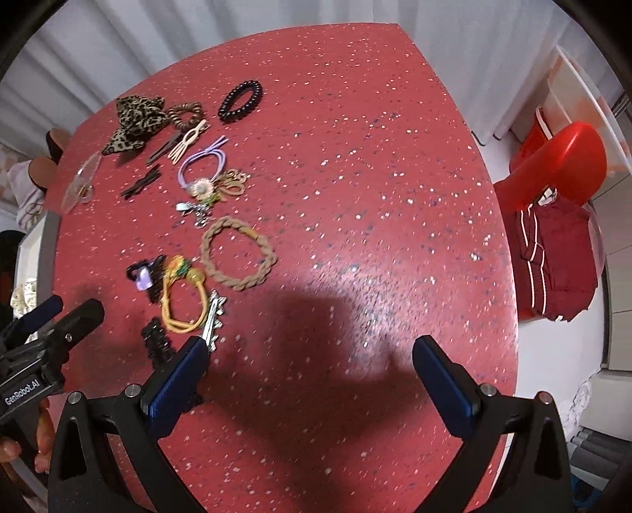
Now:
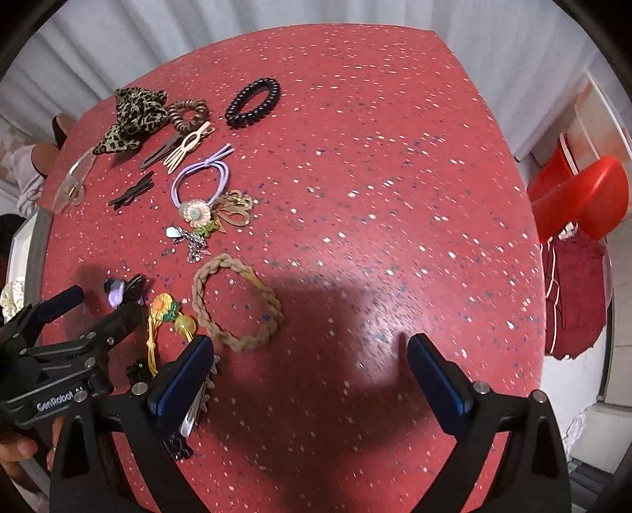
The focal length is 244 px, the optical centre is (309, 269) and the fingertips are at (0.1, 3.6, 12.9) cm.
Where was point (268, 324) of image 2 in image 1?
[264, 264]
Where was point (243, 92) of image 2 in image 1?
[231, 94]
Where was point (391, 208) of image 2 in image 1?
[356, 170]
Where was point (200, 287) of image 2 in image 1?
[207, 245]
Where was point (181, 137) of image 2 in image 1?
[181, 134]
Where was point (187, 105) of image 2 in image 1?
[183, 108]
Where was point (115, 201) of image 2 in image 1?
[126, 192]
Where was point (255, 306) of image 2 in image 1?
[252, 253]
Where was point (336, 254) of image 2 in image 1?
[314, 206]
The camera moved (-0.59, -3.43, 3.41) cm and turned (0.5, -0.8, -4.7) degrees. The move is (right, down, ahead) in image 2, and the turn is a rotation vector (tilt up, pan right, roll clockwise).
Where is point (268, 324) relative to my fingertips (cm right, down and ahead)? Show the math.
Match in image 1: (264, 264)
Lens distortion: small
With the camera's turn undone = (264, 264) rotated by (-0.5, 0.8, 4.7) degrees = (268, 263)
Shift in y = 263 - 324 = -61 px
Pixels from centre = 263 - 269 = -6 px
Depth = (focal length * move down - pixels from centre * move ahead) / shift = (244 * (-3.43) - (-6) * 3.41) / (-61) = (-836.92 - (-20.46)) / (-61) = -816.46 / (-61) = 13.4 cm
Right of the camera = (x - centre x) * depth / focal length = (268 - 309) * 13.4 / 244 = -2.3 cm
Down from the camera = (y - centre y) * depth / focal length = (324 - 269) * 13.4 / 244 = 3.0 cm
Offset = (right, down, depth) - fingertips = (-2.3, 3.0, 13.4) - (0.1, 3.6, 12.9) = (-2.4, -0.6, 0.5) cm
Between the fingers? maybe
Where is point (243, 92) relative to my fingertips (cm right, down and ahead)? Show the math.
Match in image 1: (231, 94)
Lens distortion: too large to triangulate
Depth ≈ 16.9 cm
Right of the camera ≈ -6.0 cm
Down from the camera ≈ -15.8 cm
Offset = (right, down, depth) - fingertips = (-6.0, -15.8, 16.9) - (0.1, 3.6, 12.9) = (-6.1, -19.4, 4.0) cm
Between the fingers? no
